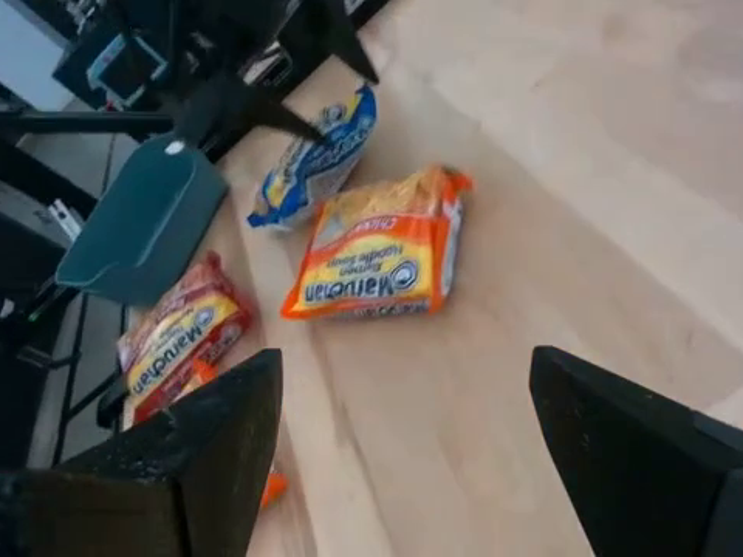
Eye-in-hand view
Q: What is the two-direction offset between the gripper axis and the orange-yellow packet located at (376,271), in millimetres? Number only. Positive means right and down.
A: [2, 51]
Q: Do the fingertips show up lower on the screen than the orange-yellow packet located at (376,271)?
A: yes
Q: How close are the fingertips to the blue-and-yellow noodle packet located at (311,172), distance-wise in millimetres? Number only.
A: 311
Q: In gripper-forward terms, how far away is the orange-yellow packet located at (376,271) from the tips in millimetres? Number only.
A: 209
